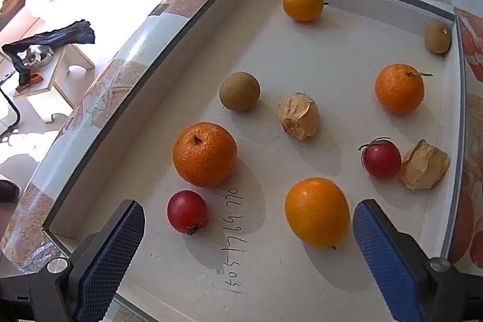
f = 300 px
Ignore everything else; how wide is the tan round fruit located at (240, 91) in mm?
27 mm
